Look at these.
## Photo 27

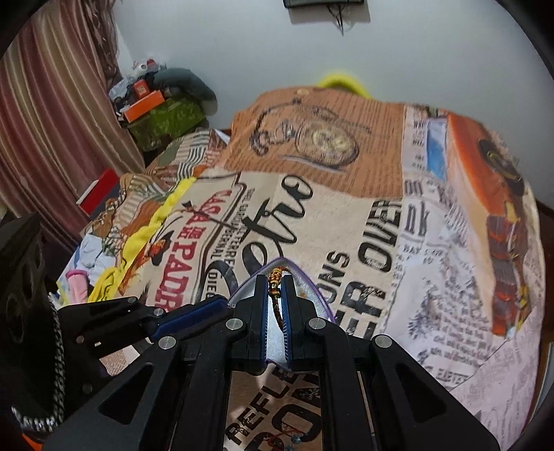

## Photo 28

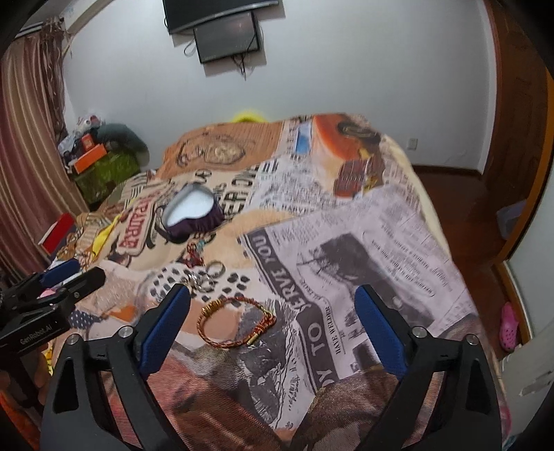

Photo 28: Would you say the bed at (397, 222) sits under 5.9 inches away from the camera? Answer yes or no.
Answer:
No
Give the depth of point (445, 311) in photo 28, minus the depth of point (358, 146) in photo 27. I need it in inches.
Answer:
-10 inches
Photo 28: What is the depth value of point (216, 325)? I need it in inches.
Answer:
7 inches
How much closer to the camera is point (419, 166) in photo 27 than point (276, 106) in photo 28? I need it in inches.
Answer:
37 inches
